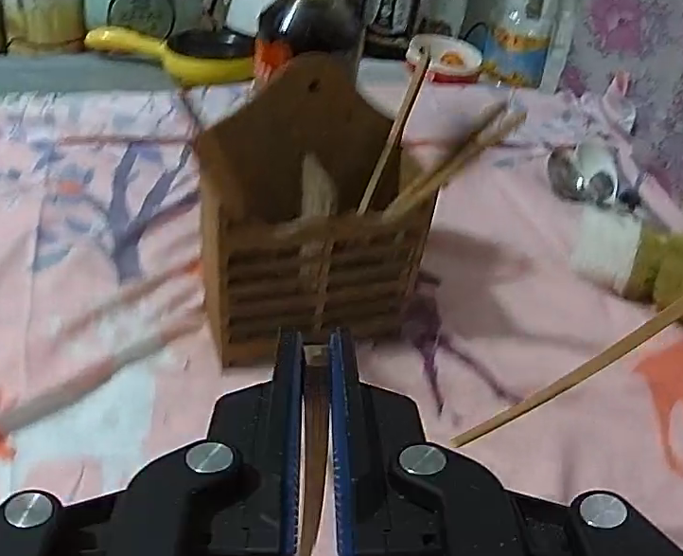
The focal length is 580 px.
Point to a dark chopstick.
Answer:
(314, 464)

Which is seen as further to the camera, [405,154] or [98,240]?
[98,240]

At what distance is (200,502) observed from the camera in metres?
0.072

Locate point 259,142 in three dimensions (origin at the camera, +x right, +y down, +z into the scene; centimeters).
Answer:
(-5.3, -8.6, 36.4)

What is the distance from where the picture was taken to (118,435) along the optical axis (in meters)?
0.341

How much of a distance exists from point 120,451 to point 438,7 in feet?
3.117

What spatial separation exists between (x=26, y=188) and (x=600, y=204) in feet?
2.089

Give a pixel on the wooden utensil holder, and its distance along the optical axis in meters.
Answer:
[314, 246], 0.364 meters

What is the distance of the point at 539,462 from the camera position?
36.2 cm

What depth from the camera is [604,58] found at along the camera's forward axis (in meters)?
0.784

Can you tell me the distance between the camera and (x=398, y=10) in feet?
3.148

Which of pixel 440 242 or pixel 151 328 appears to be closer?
pixel 151 328

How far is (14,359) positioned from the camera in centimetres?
36.1

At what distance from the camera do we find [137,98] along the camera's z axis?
673 millimetres

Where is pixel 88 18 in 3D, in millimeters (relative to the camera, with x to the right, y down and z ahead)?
(-432, -431, 851)

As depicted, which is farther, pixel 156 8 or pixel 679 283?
pixel 156 8

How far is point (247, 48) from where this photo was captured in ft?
2.651

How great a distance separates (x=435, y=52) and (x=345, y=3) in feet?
1.786

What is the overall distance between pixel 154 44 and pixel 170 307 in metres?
0.546
